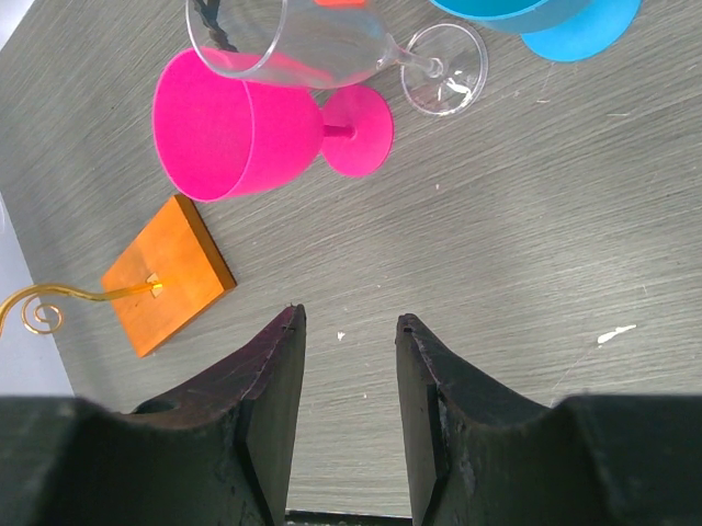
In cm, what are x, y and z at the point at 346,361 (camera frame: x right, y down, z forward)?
(-0.5, 9.5, 45.7)

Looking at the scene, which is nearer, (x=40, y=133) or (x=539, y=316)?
(x=539, y=316)

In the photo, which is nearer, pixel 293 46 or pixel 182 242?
pixel 293 46

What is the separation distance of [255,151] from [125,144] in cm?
40.2

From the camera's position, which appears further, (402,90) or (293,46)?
(402,90)

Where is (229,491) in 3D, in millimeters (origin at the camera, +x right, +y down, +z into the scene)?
(-16, 30, 63)

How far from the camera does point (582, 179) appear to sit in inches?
12.32

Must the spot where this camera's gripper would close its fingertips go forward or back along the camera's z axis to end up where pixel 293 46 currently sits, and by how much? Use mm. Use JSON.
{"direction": "forward", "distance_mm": 31}

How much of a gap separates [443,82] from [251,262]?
264 millimetres

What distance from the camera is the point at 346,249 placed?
16.92 inches

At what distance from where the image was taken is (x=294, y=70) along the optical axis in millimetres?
195

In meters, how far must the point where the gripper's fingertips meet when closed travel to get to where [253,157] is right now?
0.136

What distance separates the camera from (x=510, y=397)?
78mm

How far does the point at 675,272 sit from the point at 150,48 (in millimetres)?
533

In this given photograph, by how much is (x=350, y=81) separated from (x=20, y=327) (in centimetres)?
84.4

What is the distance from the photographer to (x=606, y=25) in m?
0.285

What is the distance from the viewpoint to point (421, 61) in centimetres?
34.5

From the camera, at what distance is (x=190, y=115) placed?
29.3cm

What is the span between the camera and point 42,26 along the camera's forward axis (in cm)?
62.0

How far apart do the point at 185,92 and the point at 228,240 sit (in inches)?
9.47

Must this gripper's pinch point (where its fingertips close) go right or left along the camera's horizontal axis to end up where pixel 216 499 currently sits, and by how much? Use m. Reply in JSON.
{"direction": "left", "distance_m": 0.017}

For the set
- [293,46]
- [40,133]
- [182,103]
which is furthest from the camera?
[40,133]

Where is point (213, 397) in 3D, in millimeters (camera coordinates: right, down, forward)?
(-23, 22, 78)

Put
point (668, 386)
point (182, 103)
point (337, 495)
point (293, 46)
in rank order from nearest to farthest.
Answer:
1. point (293, 46)
2. point (182, 103)
3. point (668, 386)
4. point (337, 495)

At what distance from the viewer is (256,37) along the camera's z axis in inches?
8.09

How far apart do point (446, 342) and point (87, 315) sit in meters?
0.572

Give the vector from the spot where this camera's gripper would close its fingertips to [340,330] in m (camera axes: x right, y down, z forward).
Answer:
(-0.009, 0.047, 0.303)
